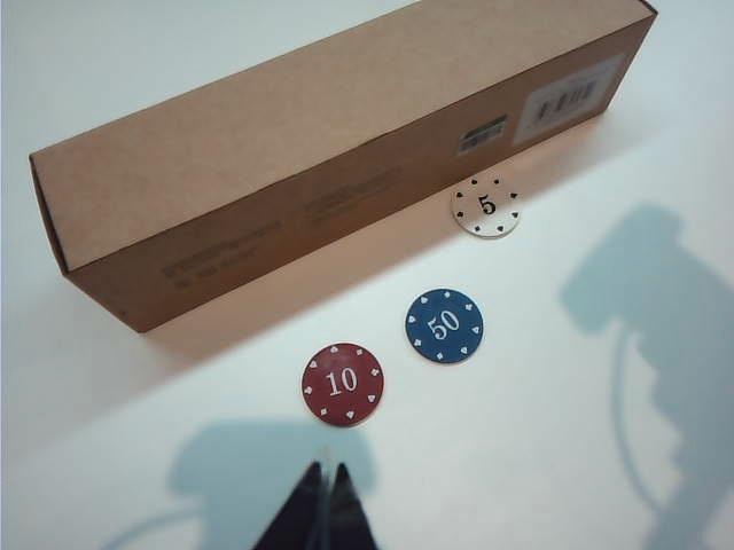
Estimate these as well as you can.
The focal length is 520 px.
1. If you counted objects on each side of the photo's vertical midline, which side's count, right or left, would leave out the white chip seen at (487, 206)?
left
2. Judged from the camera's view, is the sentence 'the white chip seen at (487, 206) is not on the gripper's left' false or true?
true
